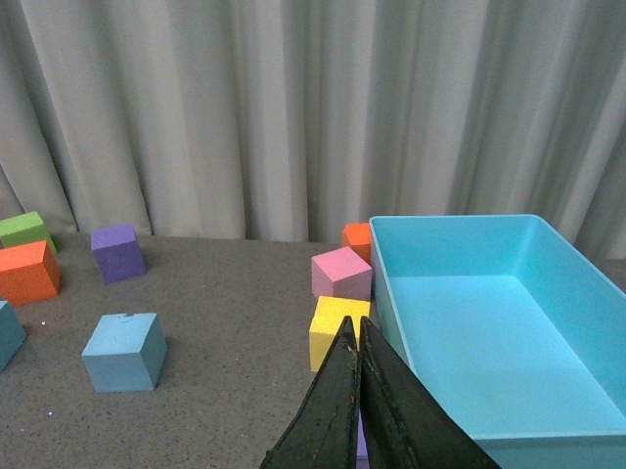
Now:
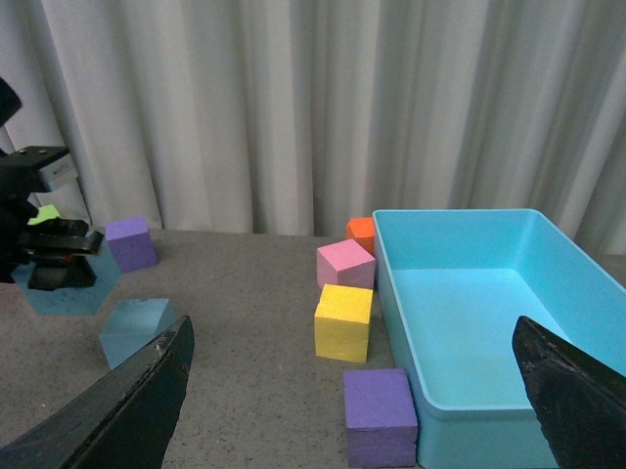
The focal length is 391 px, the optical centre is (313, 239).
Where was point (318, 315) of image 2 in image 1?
[313, 329]
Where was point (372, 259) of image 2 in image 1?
[368, 268]
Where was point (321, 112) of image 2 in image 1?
[315, 114]
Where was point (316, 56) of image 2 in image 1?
[309, 56]
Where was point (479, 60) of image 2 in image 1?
[478, 60]
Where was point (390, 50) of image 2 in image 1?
[386, 50]
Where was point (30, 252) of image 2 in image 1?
moved
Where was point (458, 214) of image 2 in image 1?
[457, 220]
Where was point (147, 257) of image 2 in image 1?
[135, 266]
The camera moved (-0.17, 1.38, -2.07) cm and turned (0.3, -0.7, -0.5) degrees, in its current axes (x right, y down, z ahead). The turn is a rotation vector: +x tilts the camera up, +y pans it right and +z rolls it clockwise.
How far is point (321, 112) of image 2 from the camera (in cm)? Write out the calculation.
In image 1: (315, 114)
Lens distortion: small
Without the rotation = (315, 114) rotated by (-0.3, 0.7, 0.5) degrees = (321, 116)
Disparity in y = 116 − 112 = 4 px, too small to triangulate
Depth by eye ≈ 63.3 cm
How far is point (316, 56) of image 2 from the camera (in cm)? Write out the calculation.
In image 1: (309, 56)
Lens distortion: small
Without the rotation = (309, 56) rotated by (-0.3, 0.7, 0.5) degrees = (315, 58)
Disparity in y = 58 − 56 = 2 px, too small to triangulate
Depth by eye ≈ 58.5 cm
